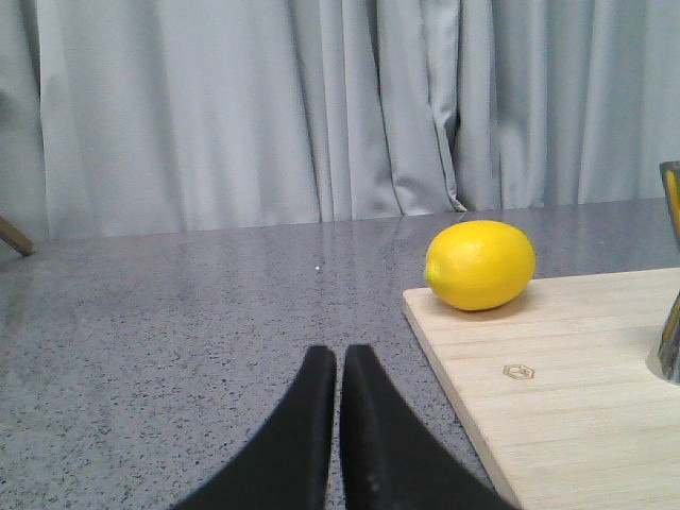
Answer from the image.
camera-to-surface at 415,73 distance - 27.0 in
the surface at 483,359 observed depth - 12.5 in
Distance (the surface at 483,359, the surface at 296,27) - 21.0 in
